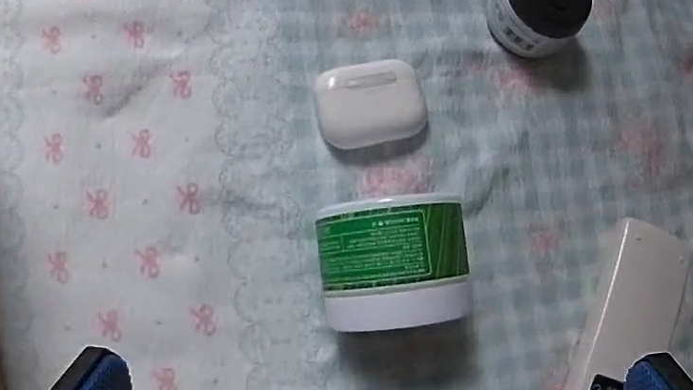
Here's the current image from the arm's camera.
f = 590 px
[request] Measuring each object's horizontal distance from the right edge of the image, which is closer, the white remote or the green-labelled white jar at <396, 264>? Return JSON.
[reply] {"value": "the white remote"}
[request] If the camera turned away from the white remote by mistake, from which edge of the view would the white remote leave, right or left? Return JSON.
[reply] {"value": "right"}
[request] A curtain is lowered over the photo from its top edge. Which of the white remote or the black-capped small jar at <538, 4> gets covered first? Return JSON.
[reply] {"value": "the black-capped small jar"}
